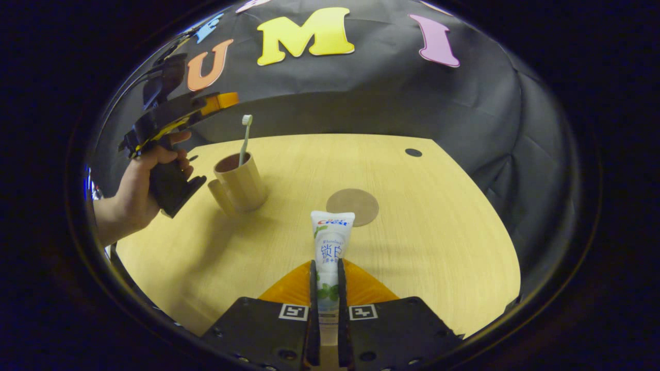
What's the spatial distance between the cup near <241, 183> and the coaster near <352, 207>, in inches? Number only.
7.6
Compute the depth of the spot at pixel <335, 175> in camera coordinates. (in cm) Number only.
35.6
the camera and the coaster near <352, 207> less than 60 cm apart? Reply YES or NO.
YES.
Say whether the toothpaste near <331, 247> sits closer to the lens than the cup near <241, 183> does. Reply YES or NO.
YES.
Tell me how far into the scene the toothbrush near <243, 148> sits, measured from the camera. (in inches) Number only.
10.0
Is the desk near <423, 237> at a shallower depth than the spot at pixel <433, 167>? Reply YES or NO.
YES.
